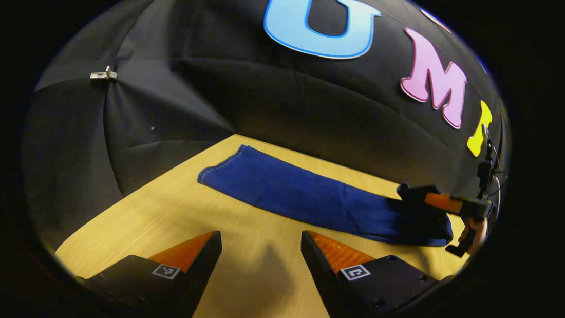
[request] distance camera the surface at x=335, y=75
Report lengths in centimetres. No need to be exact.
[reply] 34 centimetres
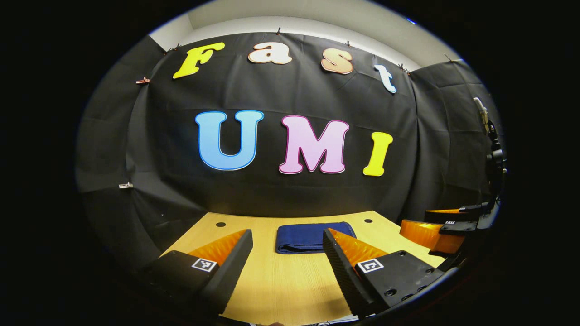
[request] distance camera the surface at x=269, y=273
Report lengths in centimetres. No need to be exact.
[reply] 37 centimetres
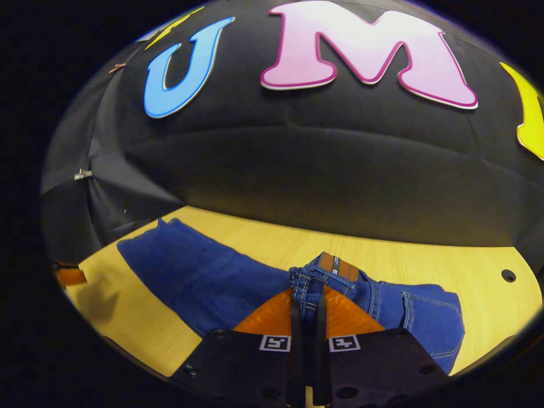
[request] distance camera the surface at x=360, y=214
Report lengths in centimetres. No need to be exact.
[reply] 33 centimetres
